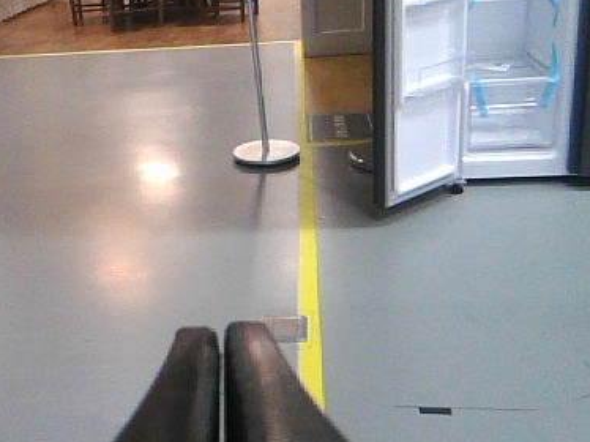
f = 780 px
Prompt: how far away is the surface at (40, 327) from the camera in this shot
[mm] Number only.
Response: 1954

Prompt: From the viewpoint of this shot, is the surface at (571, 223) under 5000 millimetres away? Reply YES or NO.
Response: YES.

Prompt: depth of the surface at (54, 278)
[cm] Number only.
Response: 221.3

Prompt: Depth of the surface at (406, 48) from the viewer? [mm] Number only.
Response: 2295

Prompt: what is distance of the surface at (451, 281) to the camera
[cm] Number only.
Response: 210.8

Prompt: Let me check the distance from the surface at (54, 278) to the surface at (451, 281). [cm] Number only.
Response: 110.1

